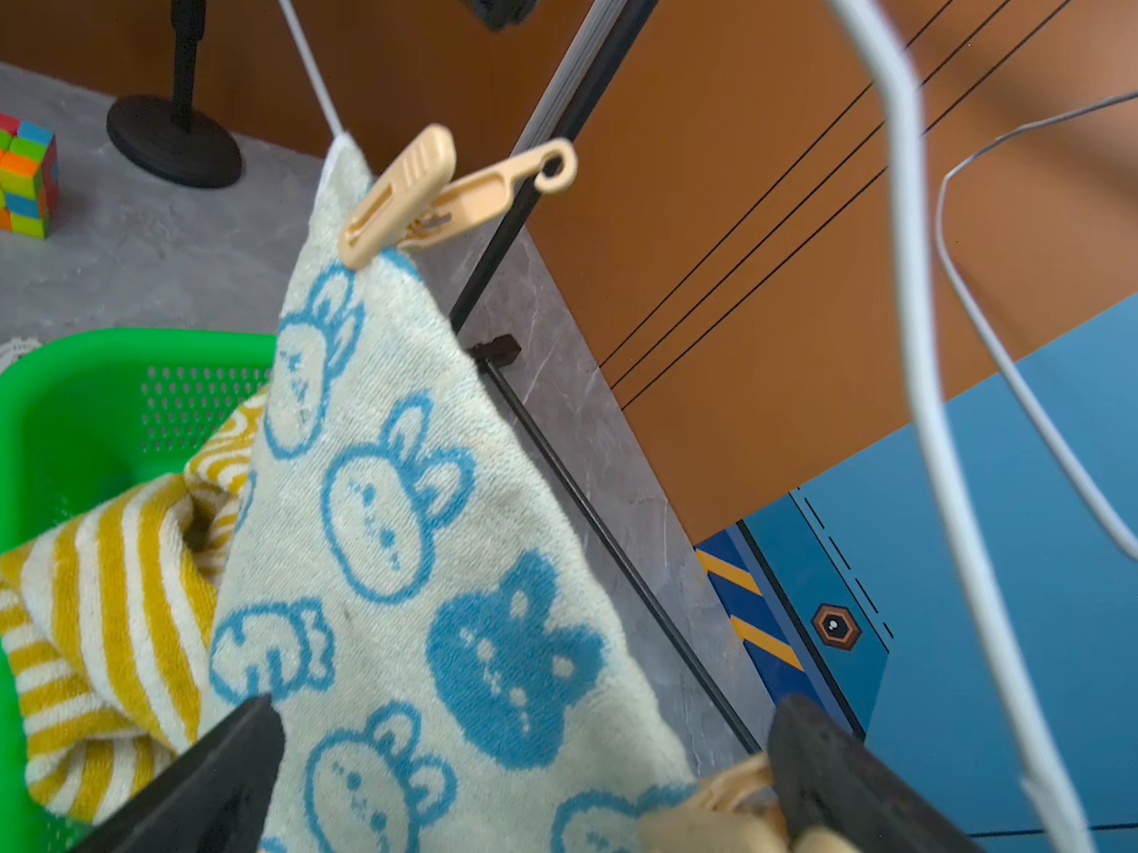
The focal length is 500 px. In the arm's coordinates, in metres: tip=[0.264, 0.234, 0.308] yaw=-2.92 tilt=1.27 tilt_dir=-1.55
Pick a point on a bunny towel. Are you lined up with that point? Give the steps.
Bunny towel: pixel (419, 620)
Going straight down, the gripper lands at: (323, 820)
Offset right in the image ≈ -0.003 m
Offset up in the image ≈ 0.042 m
Image right, in the arm's axes = (cos(yaw), sin(yaw)) = (cos(-2.92), sin(-2.92)) = (-0.976, -0.220)
Image up, in the arm's axes = (-sin(yaw), cos(yaw)) = (0.220, -0.976)
Move = offset right × image right + offset up × image up = -0.003 × (-0.976, -0.220) + 0.042 × (0.220, -0.976) = (0.012, -0.040) m
Target = tip + move = (0.264, 0.234) + (0.012, -0.040) = (0.276, 0.194) m
Distance to move = √(0.012² + (-0.040)²) = 0.042 m
Lined up (within 0.02 m)? 0.042 ≥ 0.02, so no
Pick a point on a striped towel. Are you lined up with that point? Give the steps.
Striped towel: pixel (101, 598)
Going straight down, the gripper lands at: (323, 820)
Offset right in the image ≈ -0.099 m
Offset up in the image ≈ 0.063 m
Image right, in the arm's axes = (cos(yaw), sin(yaw)) = (cos(-2.92), sin(-2.92)) = (-0.976, -0.220)
Image up, in the arm's axes = (-sin(yaw), cos(yaw)) = (0.220, -0.976)
Move = offset right × image right + offset up × image up = -0.099 × (-0.976, -0.220) + 0.063 × (0.220, -0.976) = (0.110, -0.040) m
Target = tip + move = (0.264, 0.234) + (0.110, -0.040) = (0.374, 0.194) m
Distance to move = √(0.110² + (-0.040)²) = 0.117 m
Lined up (within 0.02 m)? 0.117 ≥ 0.02, so no
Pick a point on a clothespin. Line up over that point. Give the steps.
Clothespin: pixel (414, 213)
Going straight down, the gripper lands at: (323, 820)
Offset right in the image ≈ -0.049 m, ignoring height (the point only appears right of the landing spot because of the viewpoint)
Offset up in the image ≈ 0.114 m
Image right, in the arm's axes = (cos(yaw), sin(yaw)) = (cos(-2.92), sin(-2.92)) = (-0.976, -0.220)
Image up, in the arm's axes = (-sin(yaw), cos(yaw)) = (0.220, -0.976)
Move = offset right × image right + offset up × image up = -0.049 × (-0.976, -0.220) + 0.114 × (0.220, -0.976) = (0.073, -0.100) m
Target = tip + move = (0.264, 0.234) + (0.073, -0.100) = (0.337, 0.134) m
Distance to move = √(0.073² + (-0.100)²) = 0.124 m
Already lined up (within 0.02 m)? 0.124 ≥ 0.02, so no
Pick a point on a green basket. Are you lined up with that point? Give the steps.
Green basket: pixel (95, 418)
Going straight down, the gripper lands at: (323, 820)
Offset right in the image ≈ -0.160 m
Offset up in the image ≈ 0.181 m
Image right, in the arm's axes = (cos(yaw), sin(yaw)) = (cos(-2.92), sin(-2.92)) = (-0.976, -0.220)
Image up, in the arm's axes = (-sin(yaw), cos(yaw)) = (0.220, -0.976)
Move = offset right × image right + offset up × image up = -0.160 × (-0.976, -0.220) + 0.181 × (0.220, -0.976) = (0.196, -0.141) m
Target = tip + move = (0.264, 0.234) + (0.196, -0.141) = (0.460, 0.093) m
Distance to move = √(0.196² + (-0.141)²) = 0.241 m
Lined up (within 0.02 m)? 0.241 ≥ 0.02, so no
